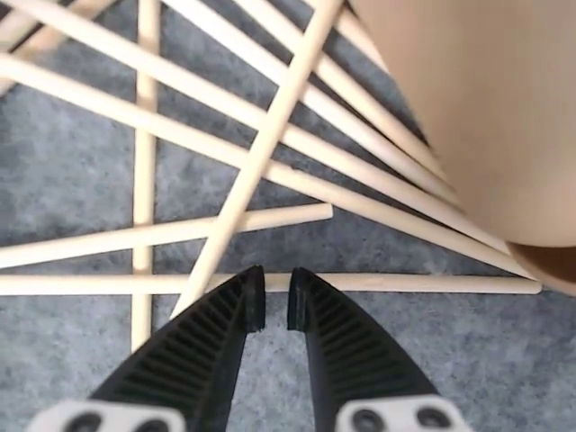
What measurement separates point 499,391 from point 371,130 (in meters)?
0.104

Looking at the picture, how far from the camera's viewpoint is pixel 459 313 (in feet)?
0.451

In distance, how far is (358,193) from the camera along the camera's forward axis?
0.126 metres

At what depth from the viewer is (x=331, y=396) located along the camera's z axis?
79mm

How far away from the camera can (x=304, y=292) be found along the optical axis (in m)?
0.110

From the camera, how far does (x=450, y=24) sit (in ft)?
0.236

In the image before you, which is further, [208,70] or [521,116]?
[208,70]

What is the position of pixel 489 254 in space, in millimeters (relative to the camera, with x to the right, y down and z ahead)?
(60, 12, 128)

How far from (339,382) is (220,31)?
92 millimetres

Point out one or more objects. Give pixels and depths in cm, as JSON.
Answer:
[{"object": "chopsticks", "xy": [261, 153], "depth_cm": 11.4}]

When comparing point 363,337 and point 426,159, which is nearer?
point 363,337

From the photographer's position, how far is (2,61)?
0.336 feet

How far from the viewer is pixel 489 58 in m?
0.071

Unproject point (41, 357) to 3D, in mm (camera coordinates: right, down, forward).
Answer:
(-81, 45, 128)

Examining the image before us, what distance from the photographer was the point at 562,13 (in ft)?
0.201

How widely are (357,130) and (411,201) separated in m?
0.027

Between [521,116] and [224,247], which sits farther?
[224,247]

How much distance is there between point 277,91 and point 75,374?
0.359ft
